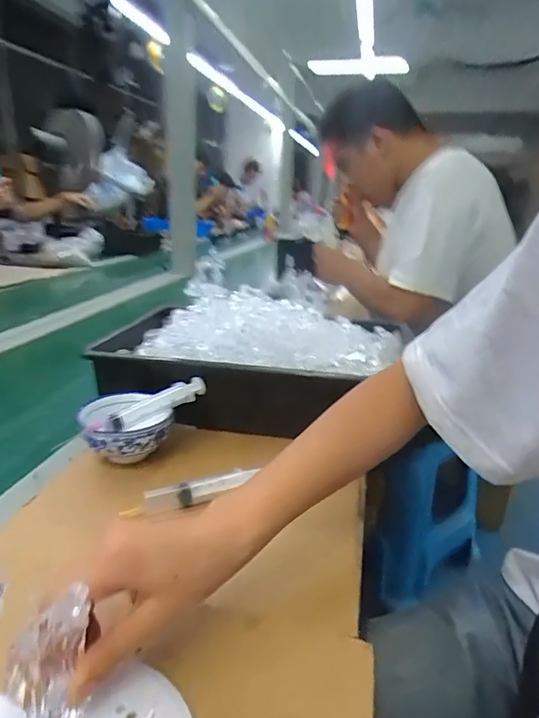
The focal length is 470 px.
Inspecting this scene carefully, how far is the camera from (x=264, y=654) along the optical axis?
0.299 m

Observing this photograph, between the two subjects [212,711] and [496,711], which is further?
[496,711]

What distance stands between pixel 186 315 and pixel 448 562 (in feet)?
3.431

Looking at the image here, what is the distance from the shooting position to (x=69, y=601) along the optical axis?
0.764ft

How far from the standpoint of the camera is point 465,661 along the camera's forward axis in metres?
0.388

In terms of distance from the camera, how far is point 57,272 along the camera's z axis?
178.9 centimetres

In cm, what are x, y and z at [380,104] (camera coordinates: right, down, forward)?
(27.5, -62.9, 116.4)

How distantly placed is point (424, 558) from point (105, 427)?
3.211ft

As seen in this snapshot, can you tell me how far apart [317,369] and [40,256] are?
1683mm

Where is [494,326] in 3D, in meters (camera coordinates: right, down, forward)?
(0.153, -0.022, 0.321)

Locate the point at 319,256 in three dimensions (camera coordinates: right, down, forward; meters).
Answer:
(0.138, -0.283, 1.305)

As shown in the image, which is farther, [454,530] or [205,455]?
[454,530]

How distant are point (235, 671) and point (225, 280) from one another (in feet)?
4.015

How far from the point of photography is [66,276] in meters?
1.759

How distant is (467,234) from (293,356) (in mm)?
533

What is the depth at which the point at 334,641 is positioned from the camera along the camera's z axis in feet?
1.007

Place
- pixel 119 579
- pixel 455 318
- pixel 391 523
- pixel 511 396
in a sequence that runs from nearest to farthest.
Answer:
pixel 119 579 < pixel 511 396 < pixel 455 318 < pixel 391 523

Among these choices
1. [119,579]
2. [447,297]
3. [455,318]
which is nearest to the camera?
[119,579]

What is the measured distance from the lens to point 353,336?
0.602m

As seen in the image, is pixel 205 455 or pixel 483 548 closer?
pixel 205 455

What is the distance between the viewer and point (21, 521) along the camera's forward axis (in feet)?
1.310

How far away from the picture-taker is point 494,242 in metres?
0.918

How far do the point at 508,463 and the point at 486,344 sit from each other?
0.283ft
